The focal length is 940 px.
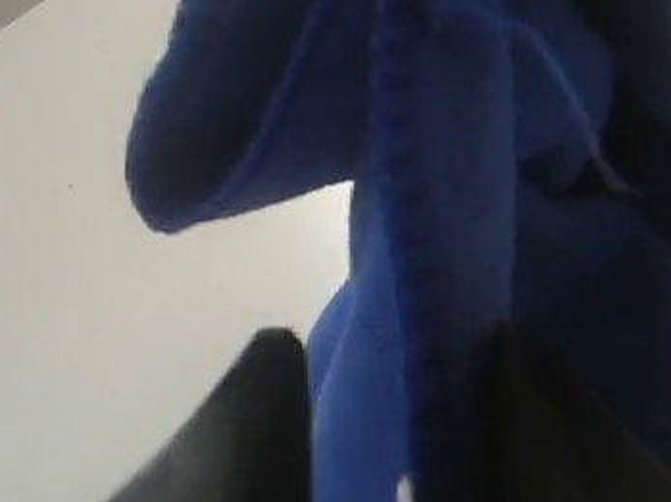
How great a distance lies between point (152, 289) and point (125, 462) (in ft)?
0.261

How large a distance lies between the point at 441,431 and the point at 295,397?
0.062ft

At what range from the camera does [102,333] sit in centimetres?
36.7

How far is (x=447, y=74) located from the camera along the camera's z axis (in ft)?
0.364

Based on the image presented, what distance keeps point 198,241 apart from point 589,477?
0.319 m

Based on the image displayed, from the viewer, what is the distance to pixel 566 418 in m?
0.092

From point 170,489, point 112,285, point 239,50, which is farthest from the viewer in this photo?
point 112,285

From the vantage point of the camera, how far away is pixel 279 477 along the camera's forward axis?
0.097m

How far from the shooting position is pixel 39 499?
317 mm

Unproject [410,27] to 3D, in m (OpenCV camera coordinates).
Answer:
(0.009, -0.026, 0.109)

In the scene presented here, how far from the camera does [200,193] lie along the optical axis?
0.137 metres

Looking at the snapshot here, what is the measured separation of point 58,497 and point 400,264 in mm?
237

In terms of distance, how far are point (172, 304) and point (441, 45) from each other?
271 millimetres

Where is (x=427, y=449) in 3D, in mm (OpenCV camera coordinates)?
(11, 22, 111)

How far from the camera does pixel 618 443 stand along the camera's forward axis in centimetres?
8.8

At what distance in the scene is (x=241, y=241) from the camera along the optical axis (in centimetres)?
38.3

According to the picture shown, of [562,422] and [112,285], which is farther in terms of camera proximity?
[112,285]

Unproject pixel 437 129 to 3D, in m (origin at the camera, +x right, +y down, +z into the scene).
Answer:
(0.012, -0.014, 0.111)

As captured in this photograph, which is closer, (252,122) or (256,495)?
(256,495)

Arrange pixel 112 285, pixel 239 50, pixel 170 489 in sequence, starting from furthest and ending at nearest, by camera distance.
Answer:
pixel 112 285 → pixel 239 50 → pixel 170 489

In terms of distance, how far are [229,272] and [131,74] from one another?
198mm

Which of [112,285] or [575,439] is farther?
[112,285]

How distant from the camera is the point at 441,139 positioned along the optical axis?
11.2 centimetres
